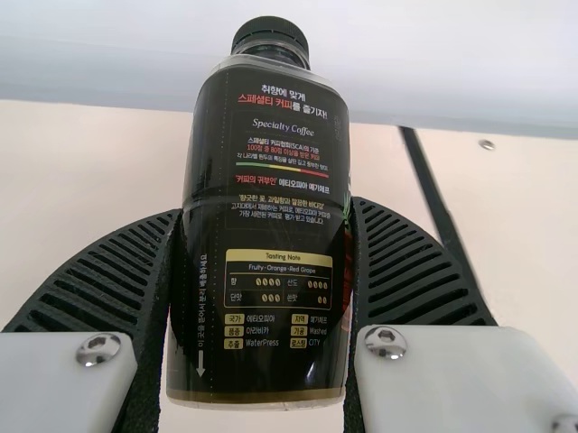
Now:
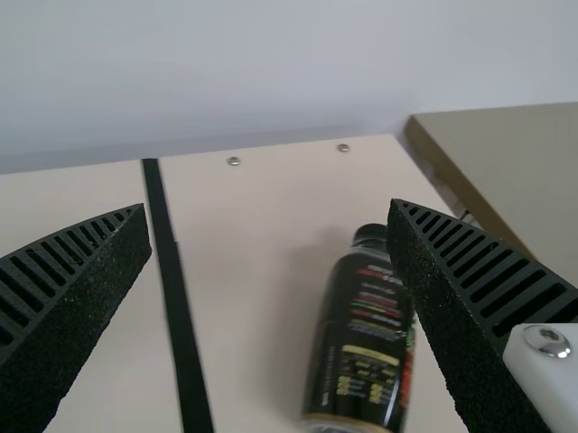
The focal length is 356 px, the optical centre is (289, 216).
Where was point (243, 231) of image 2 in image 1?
[510, 213]
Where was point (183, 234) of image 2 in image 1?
[453, 203]
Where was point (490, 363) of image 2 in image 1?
on the gripper
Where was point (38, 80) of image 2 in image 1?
[333, 32]
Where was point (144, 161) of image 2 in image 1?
[402, 129]
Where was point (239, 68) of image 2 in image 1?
[514, 46]
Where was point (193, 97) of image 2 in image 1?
[453, 71]
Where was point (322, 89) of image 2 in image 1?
out of view
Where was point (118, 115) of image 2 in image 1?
[379, 77]
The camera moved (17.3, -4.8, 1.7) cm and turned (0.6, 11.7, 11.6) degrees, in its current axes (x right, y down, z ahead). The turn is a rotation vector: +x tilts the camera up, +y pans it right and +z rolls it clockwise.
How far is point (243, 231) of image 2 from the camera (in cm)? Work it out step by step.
Same point in image 1: (510, 213)
Lens distortion: small
With the camera's turn undone = (510, 213) rotated by (-0.6, -11.7, -11.6) degrees = (416, 184)
Disparity in x = 416 − 243 = 173 px
Pixels from centre = 416 − 289 = 127 px
Depth = (focal length × move right − pixels from centre × move ahead) / disparity = (356 × 17.3 − 127 × 1.7) / 173 = (6158.8 − 215.9) / 173 = 5942.9 / 173 = 34.4 cm
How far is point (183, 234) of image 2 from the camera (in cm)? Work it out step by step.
Same point in image 1: (453, 203)
Lens distortion: small
With the camera's turn undone = (453, 203) rotated by (-0.6, -11.7, -11.6) degrees = (367, 184)
Disparity in x = 367 − 183 = 184 px
Pixels from centre = 367 − 289 = 78 px
Depth = (focal length × move right − pixels from centre × move ahead) / disparity = (356 × 17.3 − 78 × 1.7) / 184 = (6158.8 − 132.6) / 184 = 6026.2 / 184 = 32.8 cm
